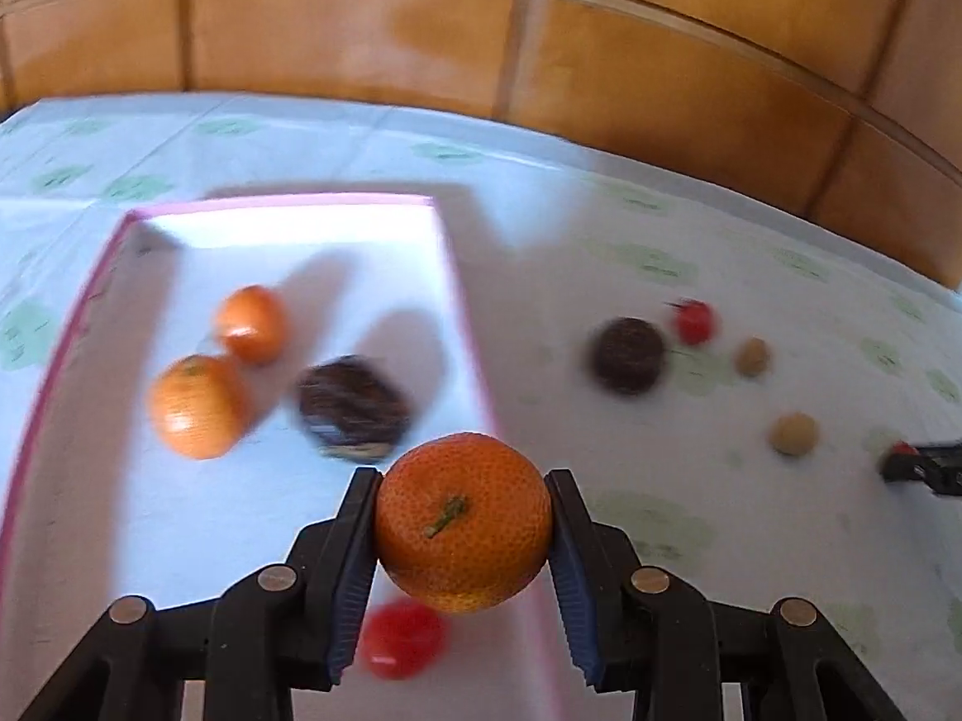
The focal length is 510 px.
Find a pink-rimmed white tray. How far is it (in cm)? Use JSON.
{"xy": [51, 383], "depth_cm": 16.6}
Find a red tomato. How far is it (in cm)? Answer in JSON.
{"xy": [402, 638], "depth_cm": 13.2}
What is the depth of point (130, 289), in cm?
24.1
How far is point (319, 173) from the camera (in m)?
0.352
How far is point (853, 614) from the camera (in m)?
0.172
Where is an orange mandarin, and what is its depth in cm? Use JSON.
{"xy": [463, 522], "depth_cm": 9.0}
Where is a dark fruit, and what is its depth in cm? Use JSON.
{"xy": [352, 409], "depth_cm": 17.6}
